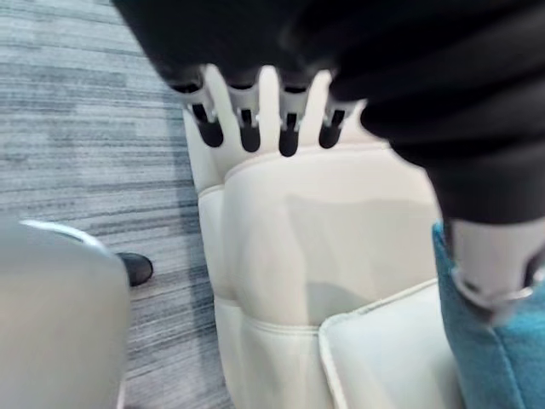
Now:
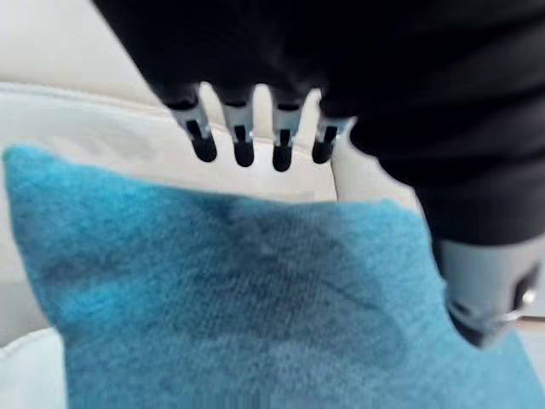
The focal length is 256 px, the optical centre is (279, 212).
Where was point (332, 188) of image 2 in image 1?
hidden
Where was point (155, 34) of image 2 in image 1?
on the gripper
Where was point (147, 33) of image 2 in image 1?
on the gripper
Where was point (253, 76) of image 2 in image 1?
on the gripper
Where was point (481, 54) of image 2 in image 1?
on the gripper
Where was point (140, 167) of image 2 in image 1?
[386, 176]
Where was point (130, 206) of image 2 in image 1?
hidden
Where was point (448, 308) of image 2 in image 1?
on the gripper
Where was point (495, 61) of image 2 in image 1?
on the gripper
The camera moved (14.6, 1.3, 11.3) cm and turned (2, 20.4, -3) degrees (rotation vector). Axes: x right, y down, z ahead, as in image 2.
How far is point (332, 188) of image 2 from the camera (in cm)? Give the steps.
Same point in image 1: hidden, so can't triangulate
Depth ≈ 54.4 cm
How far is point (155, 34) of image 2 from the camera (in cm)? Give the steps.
Same point in image 1: it moves with the camera, so can't triangulate
Depth ≈ 5.3 cm
